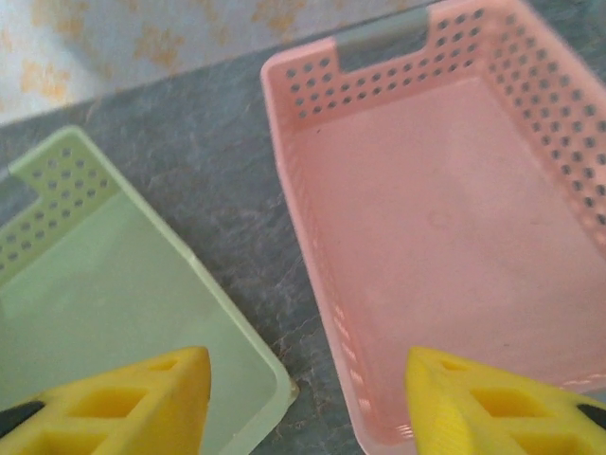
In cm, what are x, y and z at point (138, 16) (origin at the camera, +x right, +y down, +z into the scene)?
(-17.9, -22.2, 39.1)

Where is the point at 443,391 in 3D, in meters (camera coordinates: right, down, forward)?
(0.026, 0.032, 0.069)

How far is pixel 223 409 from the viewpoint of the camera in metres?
0.268

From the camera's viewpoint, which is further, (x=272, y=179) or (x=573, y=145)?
(x=272, y=179)

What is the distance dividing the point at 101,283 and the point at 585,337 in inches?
15.12

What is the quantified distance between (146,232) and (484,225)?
29.8cm

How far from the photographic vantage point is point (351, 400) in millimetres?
179

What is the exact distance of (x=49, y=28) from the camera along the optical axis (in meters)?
0.385

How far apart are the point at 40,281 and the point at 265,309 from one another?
22.6cm

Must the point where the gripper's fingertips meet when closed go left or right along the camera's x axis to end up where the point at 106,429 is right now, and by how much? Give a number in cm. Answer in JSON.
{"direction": "left", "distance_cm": 3.1}

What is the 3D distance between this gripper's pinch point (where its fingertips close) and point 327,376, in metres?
0.188

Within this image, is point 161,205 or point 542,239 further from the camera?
point 161,205

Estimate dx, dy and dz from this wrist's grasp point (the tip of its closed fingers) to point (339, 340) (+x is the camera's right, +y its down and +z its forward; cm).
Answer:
(1.7, 2.6, 10.2)

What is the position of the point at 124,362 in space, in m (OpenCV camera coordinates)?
(-0.147, 0.112, 0.297)

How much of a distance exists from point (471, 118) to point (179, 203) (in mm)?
287

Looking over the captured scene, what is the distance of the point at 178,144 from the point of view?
394 mm

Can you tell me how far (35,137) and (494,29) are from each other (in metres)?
0.509

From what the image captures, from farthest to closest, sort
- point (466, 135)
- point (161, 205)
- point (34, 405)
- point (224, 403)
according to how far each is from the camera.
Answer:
point (161, 205), point (466, 135), point (224, 403), point (34, 405)

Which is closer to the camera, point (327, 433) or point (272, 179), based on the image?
point (327, 433)

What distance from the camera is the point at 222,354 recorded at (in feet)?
0.937

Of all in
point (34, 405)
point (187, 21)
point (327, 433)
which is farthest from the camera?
point (187, 21)

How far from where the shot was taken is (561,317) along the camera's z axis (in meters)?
0.255

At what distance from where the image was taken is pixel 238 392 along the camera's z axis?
0.271 meters

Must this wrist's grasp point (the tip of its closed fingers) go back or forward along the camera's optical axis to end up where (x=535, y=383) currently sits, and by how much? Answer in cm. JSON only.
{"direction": "back", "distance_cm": 2.3}

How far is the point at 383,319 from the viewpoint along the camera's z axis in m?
0.276

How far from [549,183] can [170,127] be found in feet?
1.222

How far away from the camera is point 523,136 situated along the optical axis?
1.059ft
